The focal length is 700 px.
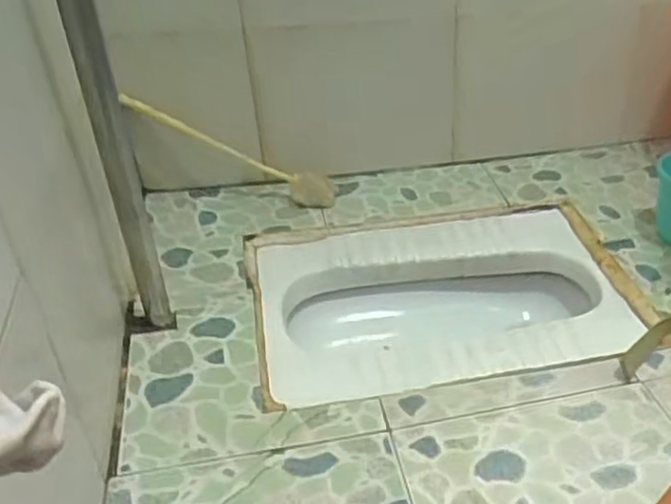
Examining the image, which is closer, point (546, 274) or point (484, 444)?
point (484, 444)

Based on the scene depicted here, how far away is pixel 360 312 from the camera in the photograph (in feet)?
3.396

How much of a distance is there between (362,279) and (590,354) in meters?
0.367

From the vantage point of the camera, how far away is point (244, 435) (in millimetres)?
751

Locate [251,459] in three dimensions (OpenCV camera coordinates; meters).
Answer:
(-0.084, 0.211, 0.719)

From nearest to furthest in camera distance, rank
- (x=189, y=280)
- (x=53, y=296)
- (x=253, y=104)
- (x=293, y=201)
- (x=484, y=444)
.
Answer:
(x=484, y=444)
(x=53, y=296)
(x=189, y=280)
(x=293, y=201)
(x=253, y=104)

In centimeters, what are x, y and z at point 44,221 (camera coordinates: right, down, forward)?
(-31.6, -3.1, 84.3)

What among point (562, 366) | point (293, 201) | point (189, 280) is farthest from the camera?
point (293, 201)

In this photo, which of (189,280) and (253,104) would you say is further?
(253,104)

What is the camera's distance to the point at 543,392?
2.539 feet

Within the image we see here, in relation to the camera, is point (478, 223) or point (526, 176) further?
point (526, 176)

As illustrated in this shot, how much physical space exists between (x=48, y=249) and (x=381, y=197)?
527 mm

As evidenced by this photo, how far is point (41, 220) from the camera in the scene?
840mm

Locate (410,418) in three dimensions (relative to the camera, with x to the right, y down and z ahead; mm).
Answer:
(81, 181, 752)

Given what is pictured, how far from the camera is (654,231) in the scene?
1024mm

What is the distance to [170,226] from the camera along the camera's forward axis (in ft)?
3.773

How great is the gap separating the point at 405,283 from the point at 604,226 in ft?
1.056

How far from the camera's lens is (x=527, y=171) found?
1.233 meters

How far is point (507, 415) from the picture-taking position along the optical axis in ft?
2.451

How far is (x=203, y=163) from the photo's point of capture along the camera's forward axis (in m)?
1.208

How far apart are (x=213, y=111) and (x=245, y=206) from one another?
1.197ft

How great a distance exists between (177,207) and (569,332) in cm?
67.1

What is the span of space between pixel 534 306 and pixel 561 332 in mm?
182
